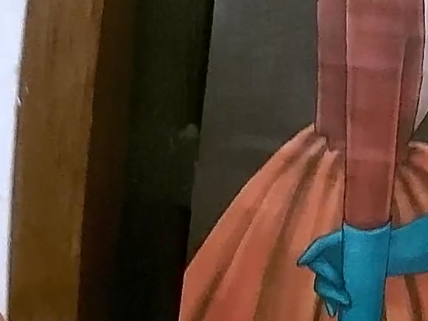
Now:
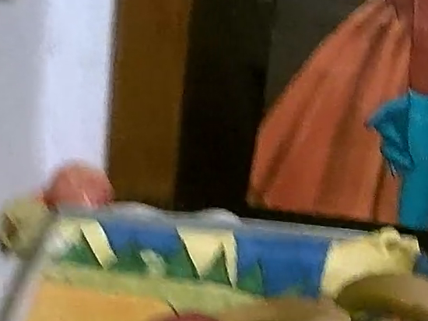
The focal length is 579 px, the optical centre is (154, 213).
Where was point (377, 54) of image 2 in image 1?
[307, 188]
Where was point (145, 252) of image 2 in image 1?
out of view
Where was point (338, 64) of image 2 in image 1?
[267, 200]
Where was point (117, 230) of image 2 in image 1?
out of view
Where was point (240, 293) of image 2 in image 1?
out of view
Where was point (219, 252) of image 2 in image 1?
out of view
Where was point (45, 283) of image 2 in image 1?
out of view
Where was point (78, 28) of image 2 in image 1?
out of view
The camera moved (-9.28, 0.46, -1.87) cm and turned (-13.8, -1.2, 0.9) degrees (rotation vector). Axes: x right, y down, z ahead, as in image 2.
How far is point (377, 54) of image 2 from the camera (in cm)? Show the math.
Match in image 1: (307, 188)
Lens distortion: too large to triangulate
Estimated depth ≈ 76.2 cm
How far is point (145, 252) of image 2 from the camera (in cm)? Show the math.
Match in image 1: out of view, so can't triangulate
Estimated depth ≈ 54.7 cm
